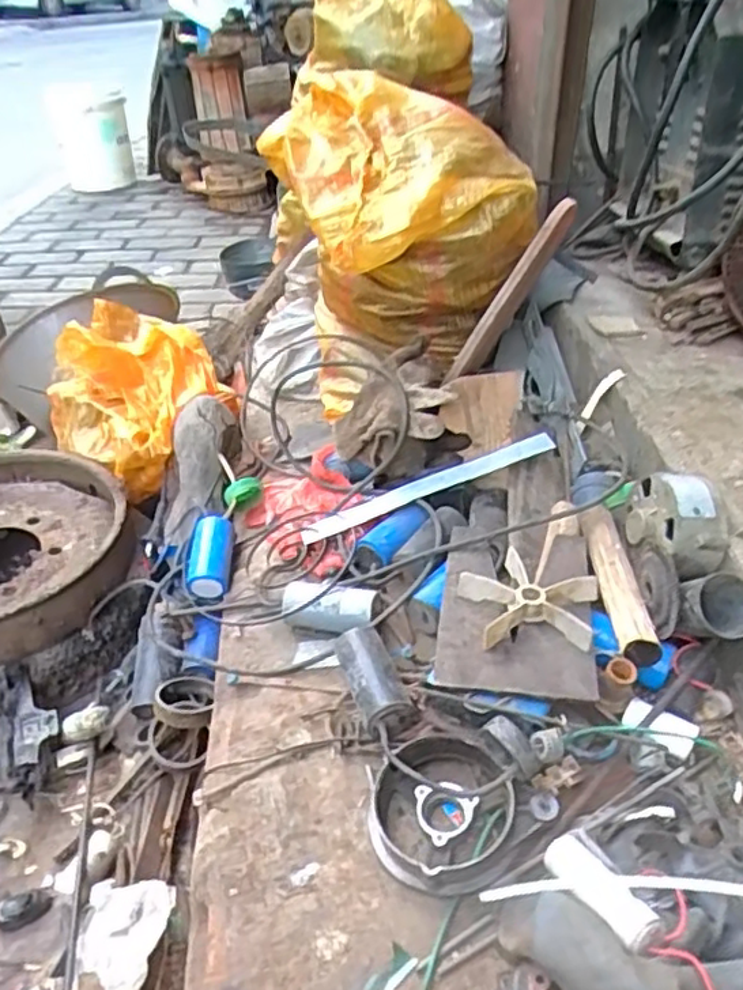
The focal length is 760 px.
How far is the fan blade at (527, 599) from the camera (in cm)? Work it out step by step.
Edge pixels: (456, 592), (597, 592)
True size ≈ 14.1 cm
Size in pixels = 597 - 456 = 141 px
Depth = focal length × true size / size in pixels = 760 × 14.1 / 141 = 76.0 cm
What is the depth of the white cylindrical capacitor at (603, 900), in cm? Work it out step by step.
Edge pixels: (554, 840), (652, 938)
True size ≈ 10.5 cm
Size in pixels = √((652 - 554)² + (938 - 840)²) = 139 px
Depth = focal length × true size / size in pixels = 760 × 10.5 / 139 = 57.4 cm
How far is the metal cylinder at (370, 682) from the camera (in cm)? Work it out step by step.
Edge pixels: (349, 630), (398, 733)
True size ≈ 11.2 cm
Size in pixels = √((398 - 349)² + (733 - 630)²) = 114 px
Depth = focal length × true size / size in pixels = 760 × 11.2 / 114 = 74.7 cm
